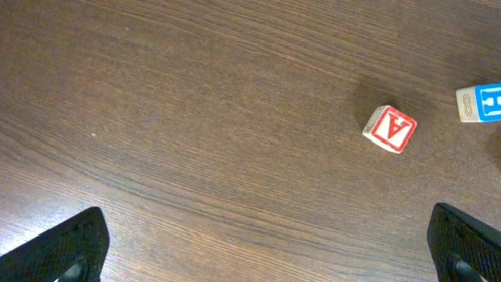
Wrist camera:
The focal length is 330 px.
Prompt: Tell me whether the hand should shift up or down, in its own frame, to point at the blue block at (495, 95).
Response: It's down.

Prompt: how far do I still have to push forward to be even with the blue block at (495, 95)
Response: The blue block at (495, 95): 17.4 cm.

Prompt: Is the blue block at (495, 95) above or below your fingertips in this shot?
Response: The blue block at (495, 95) appears above the fingertips in the shot.

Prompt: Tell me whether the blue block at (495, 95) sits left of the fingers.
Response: no

